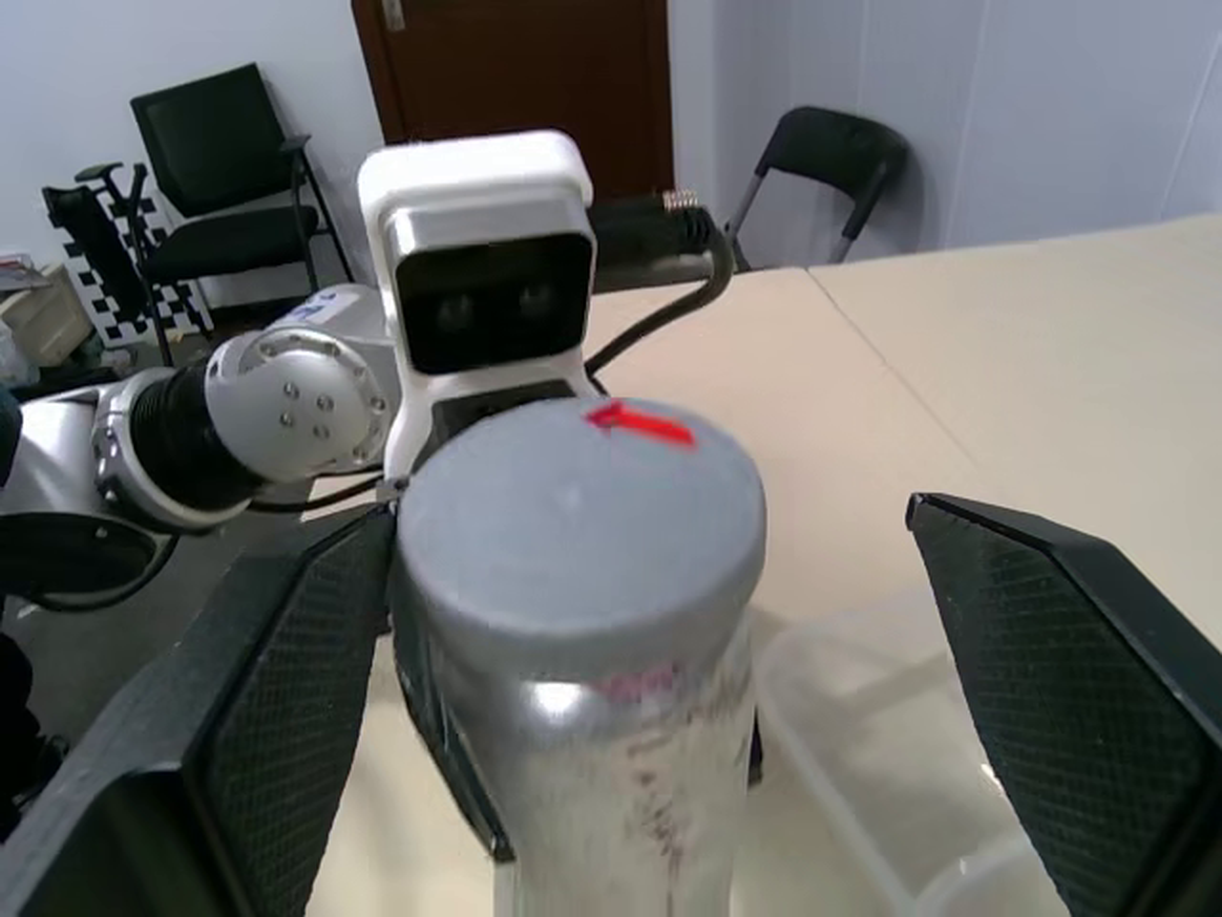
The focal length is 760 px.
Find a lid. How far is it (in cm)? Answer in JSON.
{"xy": [583, 535], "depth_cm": 8.9}
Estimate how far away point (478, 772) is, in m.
0.10
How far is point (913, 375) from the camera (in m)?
0.54
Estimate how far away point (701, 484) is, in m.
0.10
